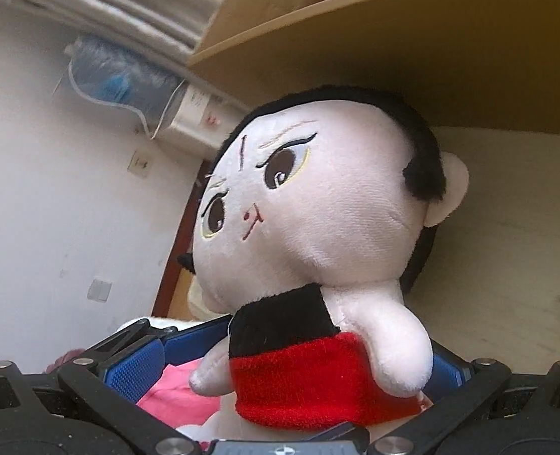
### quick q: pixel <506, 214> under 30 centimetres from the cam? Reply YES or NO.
YES

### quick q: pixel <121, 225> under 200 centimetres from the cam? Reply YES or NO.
YES

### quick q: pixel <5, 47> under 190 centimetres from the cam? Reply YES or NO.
YES

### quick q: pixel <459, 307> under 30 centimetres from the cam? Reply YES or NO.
YES

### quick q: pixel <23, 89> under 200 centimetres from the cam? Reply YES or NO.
YES

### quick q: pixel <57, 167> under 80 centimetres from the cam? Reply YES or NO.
NO

